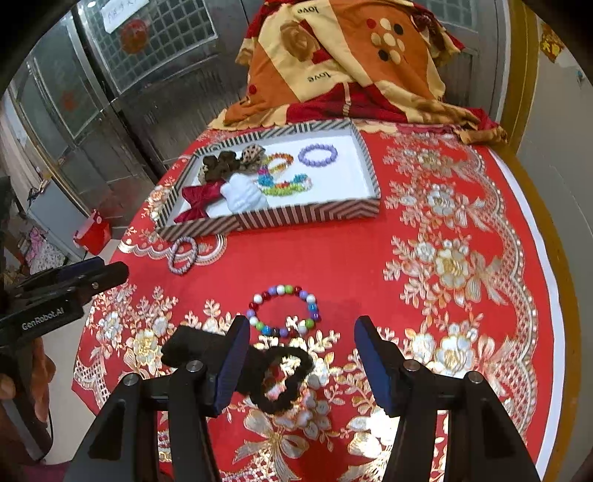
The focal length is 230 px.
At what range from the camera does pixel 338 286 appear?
0.242 metres

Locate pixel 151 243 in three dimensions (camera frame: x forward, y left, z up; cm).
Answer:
(34.1, 25.8, 3.4)

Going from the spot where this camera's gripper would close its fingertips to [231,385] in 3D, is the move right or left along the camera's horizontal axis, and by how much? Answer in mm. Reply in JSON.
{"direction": "left", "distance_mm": 29}

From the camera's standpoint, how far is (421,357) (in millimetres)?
185

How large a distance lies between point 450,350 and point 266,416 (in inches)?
7.59

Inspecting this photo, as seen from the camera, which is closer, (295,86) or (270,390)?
(270,390)

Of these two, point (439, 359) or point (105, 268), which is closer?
point (105, 268)

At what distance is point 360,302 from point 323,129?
1.100 ft

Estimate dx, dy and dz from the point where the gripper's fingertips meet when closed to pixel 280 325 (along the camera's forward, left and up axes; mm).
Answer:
(101, 20, -28)

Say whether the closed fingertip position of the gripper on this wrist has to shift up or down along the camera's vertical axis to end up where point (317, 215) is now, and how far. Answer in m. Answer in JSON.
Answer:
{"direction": "up", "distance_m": 0.095}

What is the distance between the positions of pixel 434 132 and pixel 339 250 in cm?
37.4

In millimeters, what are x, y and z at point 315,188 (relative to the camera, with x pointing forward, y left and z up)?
(322, -25, 108)

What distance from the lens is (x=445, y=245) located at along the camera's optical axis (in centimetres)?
24.0

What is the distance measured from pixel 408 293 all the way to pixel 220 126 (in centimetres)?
61.6

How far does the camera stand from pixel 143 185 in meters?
1.137

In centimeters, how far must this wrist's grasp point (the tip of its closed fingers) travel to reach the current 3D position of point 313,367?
9.7

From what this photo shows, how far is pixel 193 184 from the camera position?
399 mm

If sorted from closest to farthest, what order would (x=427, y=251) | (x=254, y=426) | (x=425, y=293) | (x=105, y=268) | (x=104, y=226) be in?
(x=105, y=268) < (x=254, y=426) < (x=425, y=293) < (x=427, y=251) < (x=104, y=226)

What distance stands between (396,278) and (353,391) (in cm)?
12.6

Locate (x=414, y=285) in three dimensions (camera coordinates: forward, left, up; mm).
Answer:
(224, -125, -25)

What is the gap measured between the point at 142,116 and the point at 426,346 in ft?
4.376

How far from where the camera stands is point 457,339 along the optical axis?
183 mm

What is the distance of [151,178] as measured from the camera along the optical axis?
3.551 ft

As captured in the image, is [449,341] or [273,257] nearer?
[449,341]

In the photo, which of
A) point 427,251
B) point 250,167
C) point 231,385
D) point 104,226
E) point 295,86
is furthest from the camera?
point 104,226

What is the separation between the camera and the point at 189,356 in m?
0.192

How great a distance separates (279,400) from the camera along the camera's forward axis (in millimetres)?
189
